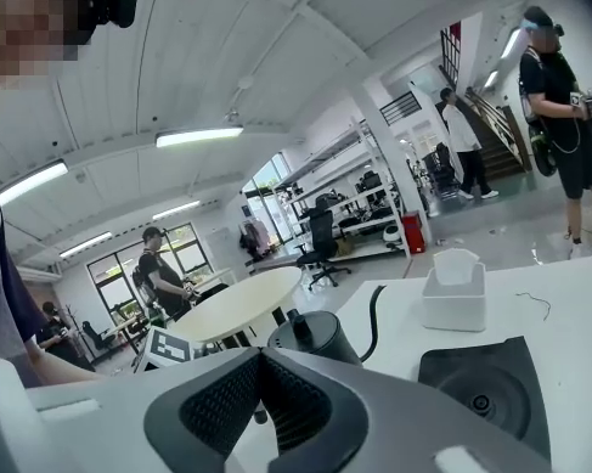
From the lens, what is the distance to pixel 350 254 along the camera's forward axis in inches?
116.08

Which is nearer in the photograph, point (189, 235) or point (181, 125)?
point (181, 125)

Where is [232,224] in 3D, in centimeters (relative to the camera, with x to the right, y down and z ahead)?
(-180.7, -37.1, 508.5)

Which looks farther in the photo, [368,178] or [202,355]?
[368,178]

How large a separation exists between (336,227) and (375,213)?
637mm

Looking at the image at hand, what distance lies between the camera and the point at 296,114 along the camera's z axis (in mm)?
3150

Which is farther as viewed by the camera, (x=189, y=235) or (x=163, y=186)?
(x=189, y=235)

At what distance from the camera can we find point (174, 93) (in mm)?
1424

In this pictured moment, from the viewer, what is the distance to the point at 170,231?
13.683ft

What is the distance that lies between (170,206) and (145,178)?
4.867 ft

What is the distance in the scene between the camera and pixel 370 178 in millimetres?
4846

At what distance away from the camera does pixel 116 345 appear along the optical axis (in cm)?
264.0

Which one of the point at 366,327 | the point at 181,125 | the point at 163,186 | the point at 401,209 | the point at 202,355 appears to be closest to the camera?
the point at 202,355

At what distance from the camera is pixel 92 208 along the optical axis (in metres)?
2.018

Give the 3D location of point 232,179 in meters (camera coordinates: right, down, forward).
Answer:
(-1.513, -1.435, 4.272)

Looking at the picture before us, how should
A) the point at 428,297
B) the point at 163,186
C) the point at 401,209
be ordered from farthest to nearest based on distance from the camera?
the point at 163,186 → the point at 401,209 → the point at 428,297

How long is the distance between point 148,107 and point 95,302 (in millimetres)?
4942

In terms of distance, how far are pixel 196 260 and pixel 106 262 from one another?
8.217 ft

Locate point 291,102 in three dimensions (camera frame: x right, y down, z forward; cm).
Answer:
(-0.9, -219.0, 271.7)

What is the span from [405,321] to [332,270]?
2.553 m

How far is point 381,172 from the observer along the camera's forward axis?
2309 millimetres

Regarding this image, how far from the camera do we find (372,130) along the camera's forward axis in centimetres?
255.1

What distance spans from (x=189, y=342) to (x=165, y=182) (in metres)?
3.824
